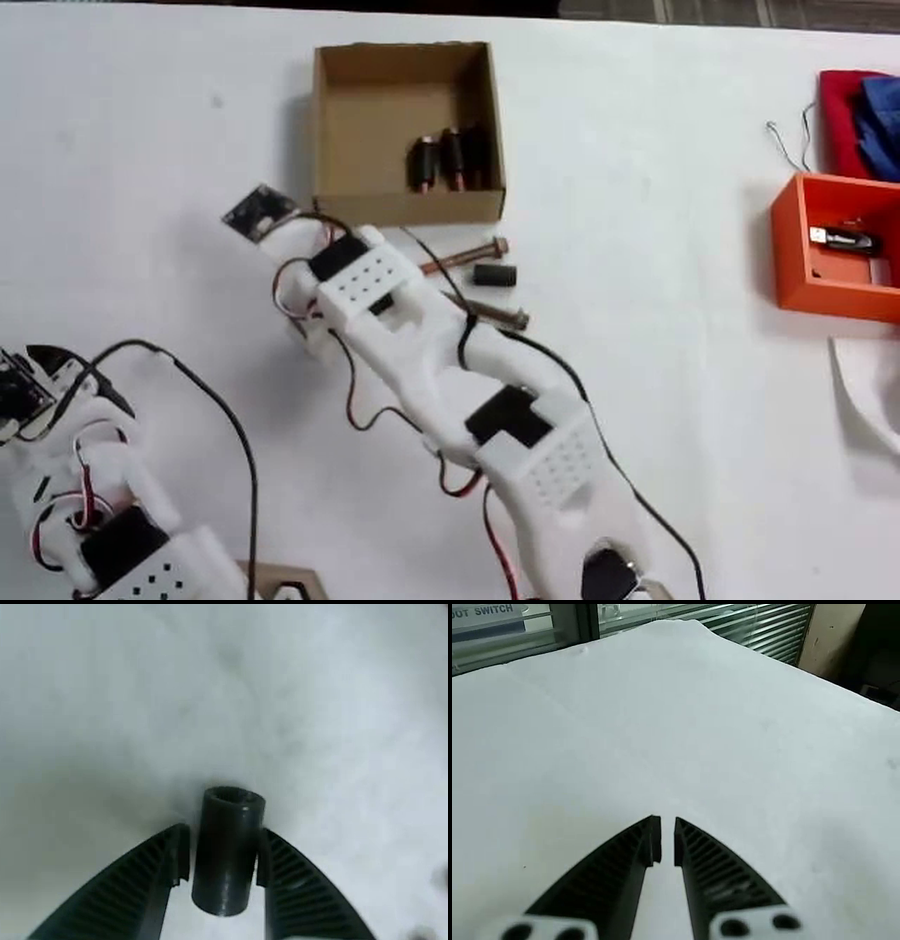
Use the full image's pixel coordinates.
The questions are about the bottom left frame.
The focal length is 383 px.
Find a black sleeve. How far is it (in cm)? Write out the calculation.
Location: (226, 850)
Edge pixels: (219, 916), (236, 787)
Span in the image = sqrt((236 - 219)^2 + (916 - 787)^2) = 130 px
Actual span: about 4.1 cm
Depth = focal length * actual span / span in the image = 383 * 4.1 / 130 = 12.1 cm
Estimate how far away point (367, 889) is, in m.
0.12
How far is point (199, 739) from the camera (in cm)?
11.2
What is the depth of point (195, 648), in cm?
10.5
